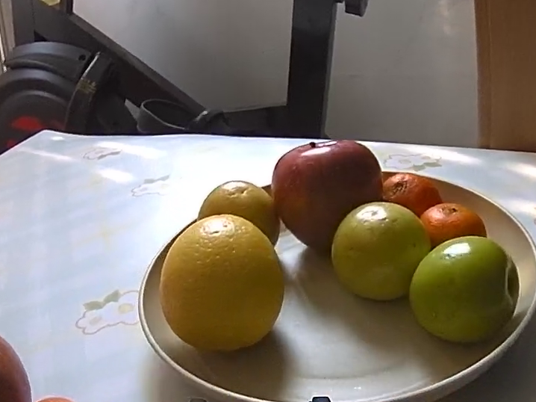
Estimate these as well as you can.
**Tell me which is smaller in real life, the green apple @ 466,288 or the big yellow citrus @ 222,285.
A) the green apple
B) the big yellow citrus**
A) the green apple

**Going by the photo, to move the big yellow citrus @ 222,285 to where the green apple @ 466,288 is, would you go right or left?
A) left
B) right**
B) right

**Does the yellow-green fruit @ 381,251 have to move left or right to be centred horizontally in the picture?
A) left
B) right**
A) left

**To put the big yellow citrus @ 222,285 where the red apple @ 328,191 is, should it go right or left in the photo?
A) right
B) left**
A) right

**To be placed on the red apple @ 328,191, does the big yellow citrus @ 222,285 have to go down or up in the frame?
A) down
B) up**
B) up

**Measured from the red apple @ 328,191, is the green apple @ 466,288 up or down in the camera frame?
A) up
B) down**
B) down

